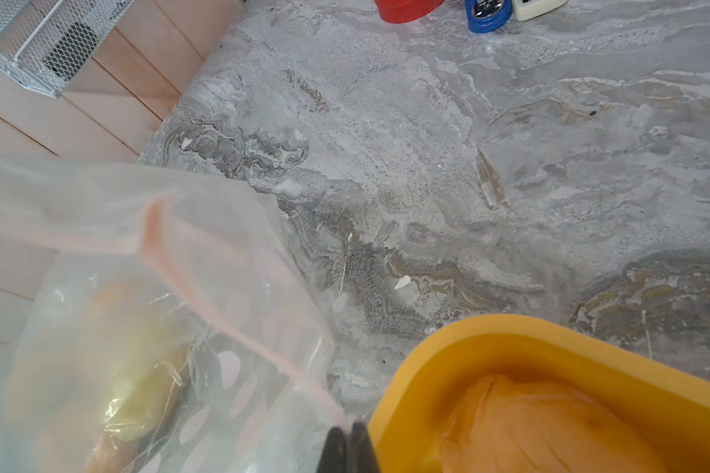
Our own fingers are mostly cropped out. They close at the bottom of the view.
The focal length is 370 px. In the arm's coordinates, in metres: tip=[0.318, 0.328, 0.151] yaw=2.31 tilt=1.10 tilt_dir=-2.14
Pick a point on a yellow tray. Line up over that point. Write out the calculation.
Yellow tray: at (528, 337)
Going straight down, the gripper lands at: (445, 467)
Gap right in the image: about 0.047 m
Gap up in the image: about 0.040 m
Image right, in the arm's axes = (cos(yaw), sin(yaw)) = (cos(2.31), sin(2.31)) = (-0.674, 0.739)
Image up, in the arm's axes = (-sin(yaw), cos(yaw)) = (-0.739, -0.674)
Move = gap right * image right + gap up * image up = 0.047 * (-0.674, 0.739) + 0.040 * (-0.739, -0.674) = (-0.061, 0.008) m
Target = tip + move = (0.318, 0.328) + (-0.061, 0.008) = (0.257, 0.336) m
Length of the move = sqrt((-0.061)^2 + 0.008^2) = 0.062 m
Lined up before moving (within 0.02 m)? 0.062 >= 0.02, so no
